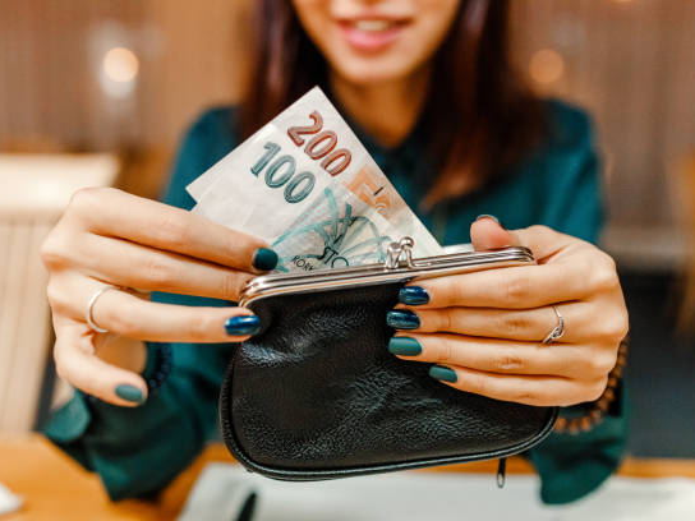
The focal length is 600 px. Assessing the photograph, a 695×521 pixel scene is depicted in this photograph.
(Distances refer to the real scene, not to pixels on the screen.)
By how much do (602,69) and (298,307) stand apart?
4.65 m

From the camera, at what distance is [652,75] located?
171 inches

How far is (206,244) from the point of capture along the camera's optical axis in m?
0.34

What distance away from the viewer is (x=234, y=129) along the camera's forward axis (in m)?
0.81

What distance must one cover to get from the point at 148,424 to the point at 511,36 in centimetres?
63

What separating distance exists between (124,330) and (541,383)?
263 mm

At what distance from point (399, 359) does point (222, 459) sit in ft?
1.14

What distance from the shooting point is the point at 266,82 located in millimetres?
738

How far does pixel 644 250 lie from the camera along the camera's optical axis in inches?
169

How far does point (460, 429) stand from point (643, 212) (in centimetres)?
453

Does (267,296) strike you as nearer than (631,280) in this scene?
Yes

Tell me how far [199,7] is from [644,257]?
3.74 meters

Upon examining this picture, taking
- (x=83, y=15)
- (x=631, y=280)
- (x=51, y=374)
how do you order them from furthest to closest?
1. (x=83, y=15)
2. (x=631, y=280)
3. (x=51, y=374)

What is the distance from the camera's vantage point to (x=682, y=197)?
3758 mm

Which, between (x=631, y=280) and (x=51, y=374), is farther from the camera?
(x=631, y=280)

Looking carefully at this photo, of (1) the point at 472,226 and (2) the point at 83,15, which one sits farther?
(2) the point at 83,15

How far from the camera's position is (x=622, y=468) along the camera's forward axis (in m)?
0.64

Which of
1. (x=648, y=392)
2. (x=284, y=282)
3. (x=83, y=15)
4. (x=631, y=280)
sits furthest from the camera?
(x=83, y=15)

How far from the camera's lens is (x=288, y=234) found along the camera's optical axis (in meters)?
0.35

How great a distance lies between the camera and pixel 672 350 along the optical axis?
2.83m

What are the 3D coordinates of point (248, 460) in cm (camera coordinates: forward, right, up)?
(37, -6, -12)

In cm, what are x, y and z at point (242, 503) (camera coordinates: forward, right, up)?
(54, -9, -22)

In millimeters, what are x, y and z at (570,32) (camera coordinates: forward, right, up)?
(4344, 1604, 1641)
